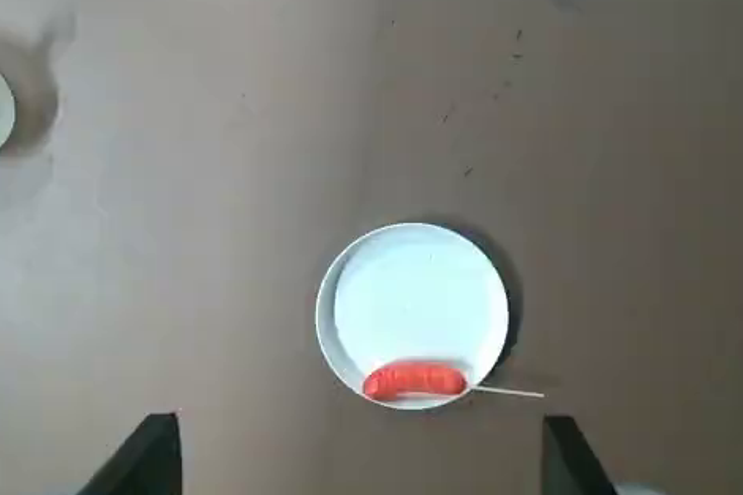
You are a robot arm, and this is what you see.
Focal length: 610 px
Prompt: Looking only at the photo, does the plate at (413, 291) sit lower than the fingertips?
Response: Nope.

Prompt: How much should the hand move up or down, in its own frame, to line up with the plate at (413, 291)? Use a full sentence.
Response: The gripper's vertical error to the plate at (413, 291), expressed in its own frame, is 0.079 metres down.

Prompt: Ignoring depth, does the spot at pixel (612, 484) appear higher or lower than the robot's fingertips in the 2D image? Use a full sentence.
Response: The spot at pixel (612, 484) is lower in the 2D image.

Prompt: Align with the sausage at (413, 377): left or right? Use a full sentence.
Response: Relative to the gripper, the sausage at (413, 377) is on the right.

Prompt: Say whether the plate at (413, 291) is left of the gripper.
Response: nope

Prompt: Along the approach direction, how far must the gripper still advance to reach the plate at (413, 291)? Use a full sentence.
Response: Along where the gripper points, the separation between its tips and the plate at (413, 291) is 0.434 metres.

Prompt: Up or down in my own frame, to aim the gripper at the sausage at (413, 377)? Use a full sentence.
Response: In the end effector's frame, pointing straight at the sausage at (413, 377) requires the gripper to move down.

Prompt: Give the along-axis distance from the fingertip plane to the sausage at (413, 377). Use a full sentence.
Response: Along the gripper's pointing direction, the sausage at (413, 377) lies ahead of the fingertips by 0.411 metres.

